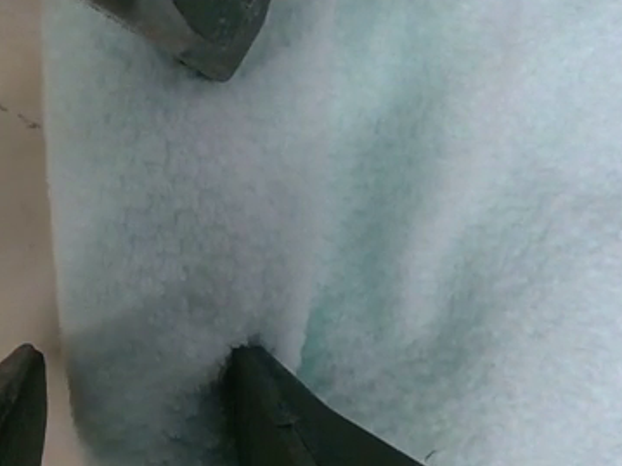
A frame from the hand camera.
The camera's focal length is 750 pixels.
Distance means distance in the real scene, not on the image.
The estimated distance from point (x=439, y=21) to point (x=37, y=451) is 10.8cm.
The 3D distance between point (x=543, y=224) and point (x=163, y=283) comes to 7.9cm.
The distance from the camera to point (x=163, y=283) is 13.1cm.
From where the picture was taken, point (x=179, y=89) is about 12.6cm away.
